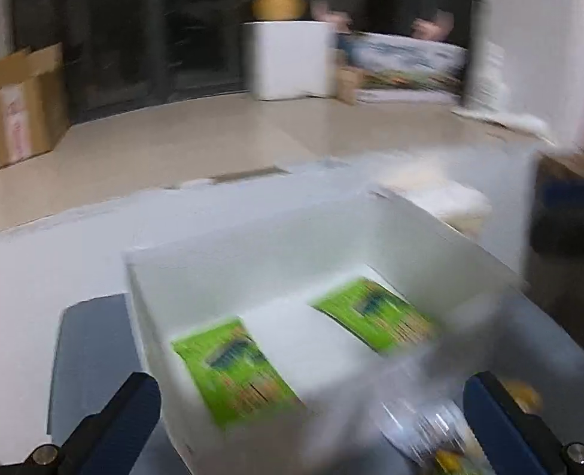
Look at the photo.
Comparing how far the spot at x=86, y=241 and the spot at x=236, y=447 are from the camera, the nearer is the spot at x=236, y=447.
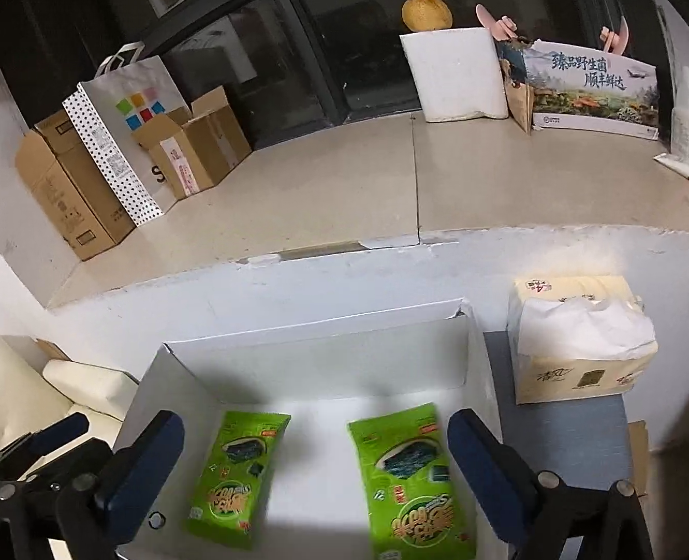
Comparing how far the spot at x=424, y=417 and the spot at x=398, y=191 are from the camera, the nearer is the spot at x=424, y=417.
